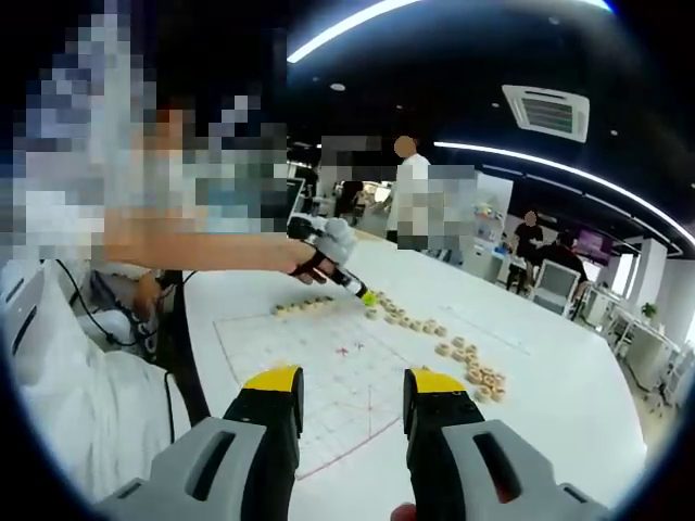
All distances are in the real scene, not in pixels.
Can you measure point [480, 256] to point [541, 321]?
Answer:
around 267.5cm
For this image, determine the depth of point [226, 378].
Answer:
around 22.3cm
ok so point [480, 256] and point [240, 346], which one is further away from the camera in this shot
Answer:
point [480, 256]
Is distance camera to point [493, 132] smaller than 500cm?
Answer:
yes
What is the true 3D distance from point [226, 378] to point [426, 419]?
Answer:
around 25.6cm
